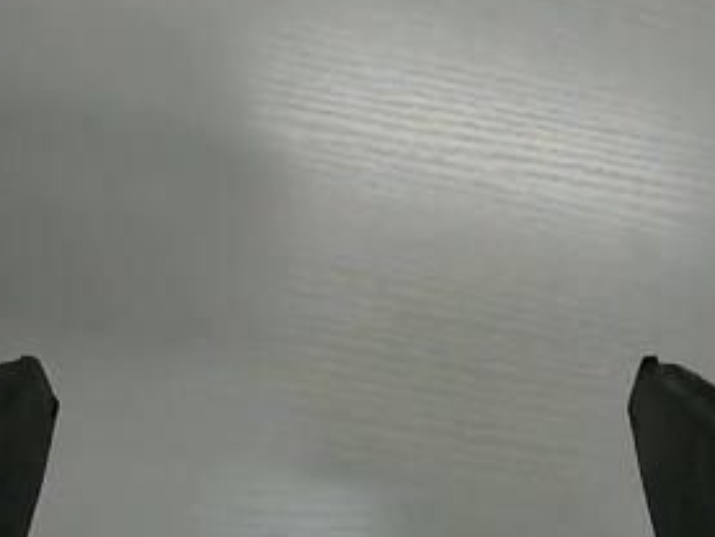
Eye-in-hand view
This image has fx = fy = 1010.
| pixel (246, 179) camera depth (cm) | 30.2 |
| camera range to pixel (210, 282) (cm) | 30.7 |
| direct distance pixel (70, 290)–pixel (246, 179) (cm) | 6.1 |
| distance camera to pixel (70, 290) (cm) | 29.9 |
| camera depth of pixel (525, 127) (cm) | 31.7 |
